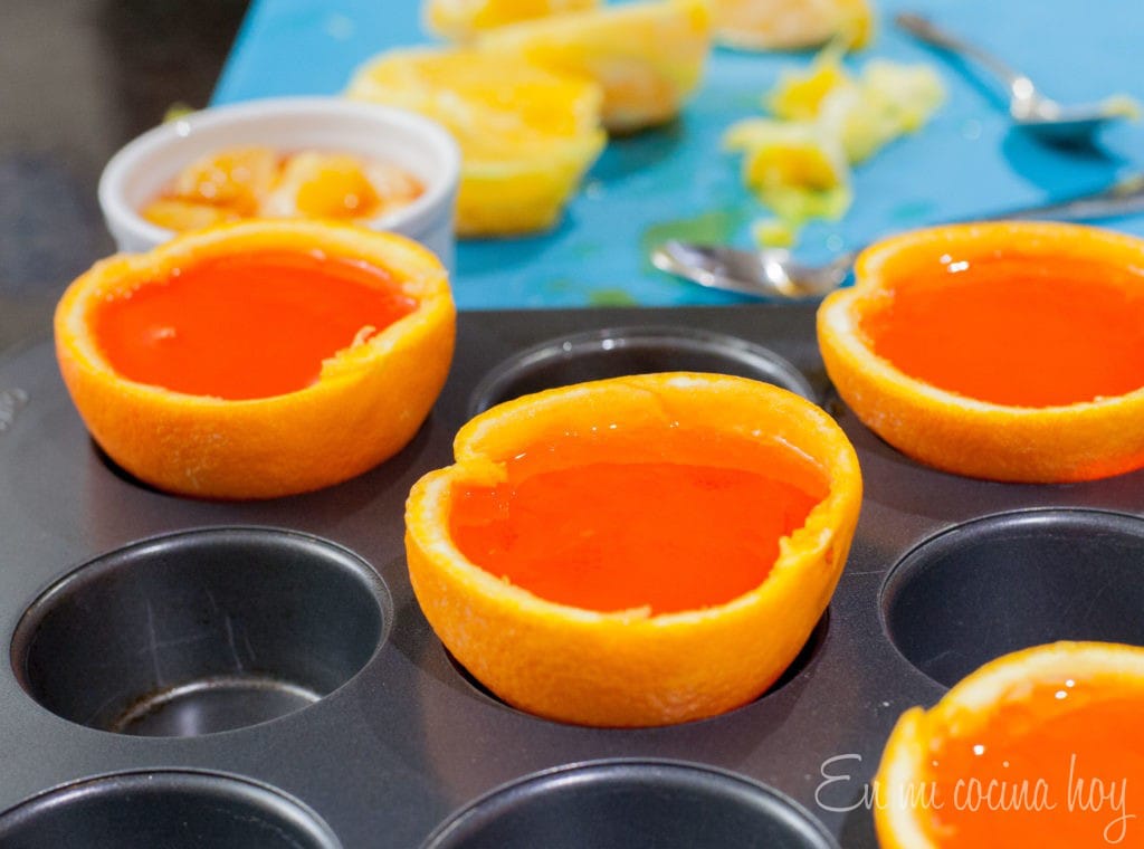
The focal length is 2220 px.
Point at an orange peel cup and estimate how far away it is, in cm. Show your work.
Pixel: (635, 638)
Edge pixels: (426, 617), (858, 504)
Size in the image = sqrt((858 - 426)^2 + (617 - 504)^2) = 447 px
Physical size ≈ 7.4 cm
Depth = focal length * physical size / size in the image = 2220 * 7.4 / 447 = 36.8 cm
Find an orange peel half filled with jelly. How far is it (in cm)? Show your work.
Pixel: (635, 544)
Edge pixels: (416, 588), (858, 499)
Size in the image = sqrt((858 - 416)^2 + (588 - 499)^2) = 451 px
Physical size ≈ 7.8 cm
Depth = focal length * physical size / size in the image = 2220 * 7.8 / 451 = 38.4 cm
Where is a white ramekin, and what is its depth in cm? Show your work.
Pixel: (288, 135)
Edge pixels: (103, 170), (460, 159)
Size in the image = sqrt((460 - 103)^2 + (170 - 159)^2) = 357 px
Physical size ≈ 9.0 cm
Depth = focal length * physical size / size in the image = 2220 * 9.0 / 357 = 56.0 cm
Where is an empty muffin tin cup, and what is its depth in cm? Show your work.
Pixel: (200, 630)
Edge pixels: (11, 658), (389, 603)
Size in the image = sqrt((389 - 11)^2 + (658 - 603)^2) = 382 px
Physical size ≈ 7.2 cm
Depth = focal length * physical size / size in the image = 2220 * 7.2 / 382 = 41.8 cm
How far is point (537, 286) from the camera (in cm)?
58.3
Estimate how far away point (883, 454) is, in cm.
43.2
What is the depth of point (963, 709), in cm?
35.1
